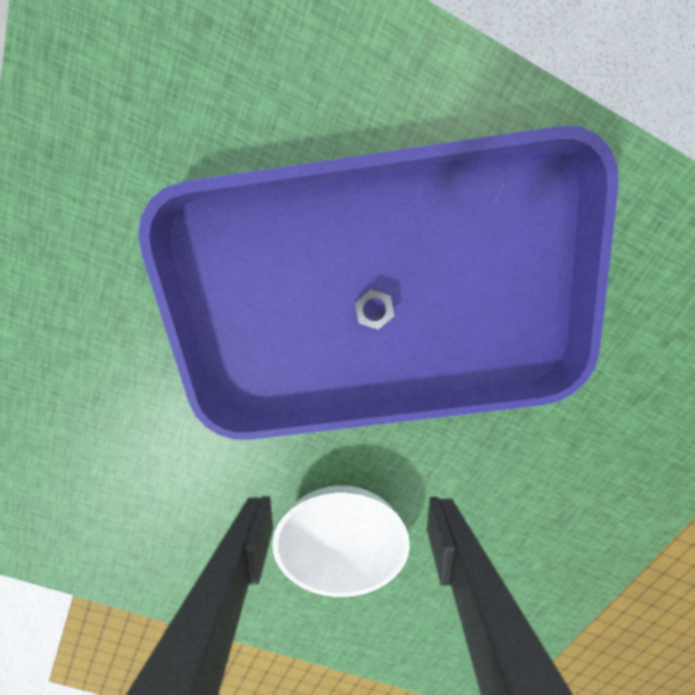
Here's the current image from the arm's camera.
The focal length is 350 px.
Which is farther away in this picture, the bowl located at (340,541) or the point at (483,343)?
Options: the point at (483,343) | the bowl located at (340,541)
the bowl located at (340,541)
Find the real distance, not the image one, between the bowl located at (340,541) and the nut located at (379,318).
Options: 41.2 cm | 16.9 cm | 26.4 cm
16.9 cm
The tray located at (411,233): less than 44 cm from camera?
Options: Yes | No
Yes
